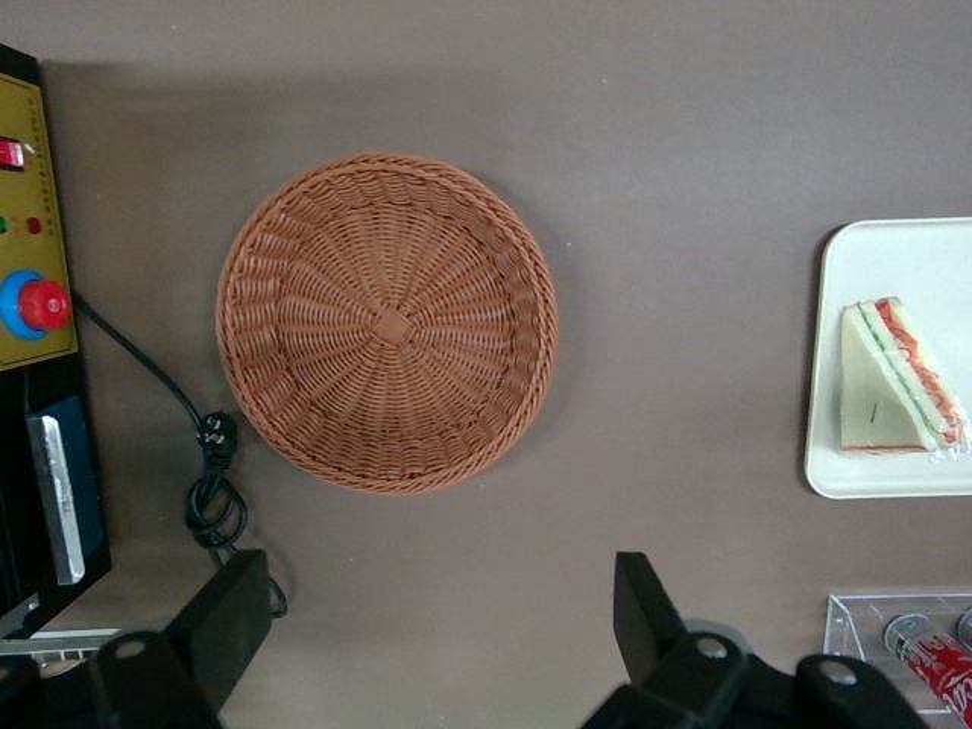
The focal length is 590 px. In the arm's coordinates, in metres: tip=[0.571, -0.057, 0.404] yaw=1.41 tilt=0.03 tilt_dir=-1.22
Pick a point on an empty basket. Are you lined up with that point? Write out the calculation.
Empty basket: pixel (389, 322)
Spot straight below the gripper: (486, 353)
Error right in the picture ~ -0.088 m
Error up in the picture ~ 0.029 m
Picture right, in the arm's axes = (cos(yaw), sin(yaw)) = (cos(1.41), sin(1.41)) = (0.160, 0.987)
Picture up, in the arm's axes = (-sin(yaw), cos(yaw)) = (-0.987, 0.160)
Move = error right * picture right + error up * picture up = -0.088 * (0.160, 0.987) + 0.029 * (-0.987, 0.160) = (-0.043, -0.082) m
Target = tip + move = (0.571, -0.057) + (-0.043, -0.082) = (0.528, -0.139) m
Distance to move = sqrt((-0.043)**2 + (-0.082)**2) = 0.093 m
Lined up (within 0.02 m)? 0.093 >= 0.02, so no
